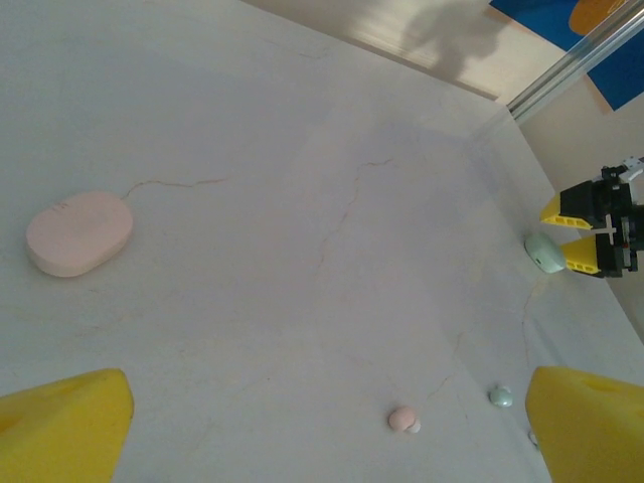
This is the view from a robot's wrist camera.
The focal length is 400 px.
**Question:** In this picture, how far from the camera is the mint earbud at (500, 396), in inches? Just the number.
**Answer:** 14.6

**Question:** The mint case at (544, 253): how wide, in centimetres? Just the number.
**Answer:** 3.9

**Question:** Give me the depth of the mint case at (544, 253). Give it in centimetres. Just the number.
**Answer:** 53.9

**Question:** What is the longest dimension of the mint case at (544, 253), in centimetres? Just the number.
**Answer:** 6.3

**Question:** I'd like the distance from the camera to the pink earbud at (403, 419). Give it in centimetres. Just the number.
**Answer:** 30.1

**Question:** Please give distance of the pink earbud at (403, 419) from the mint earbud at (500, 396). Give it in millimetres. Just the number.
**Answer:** 129

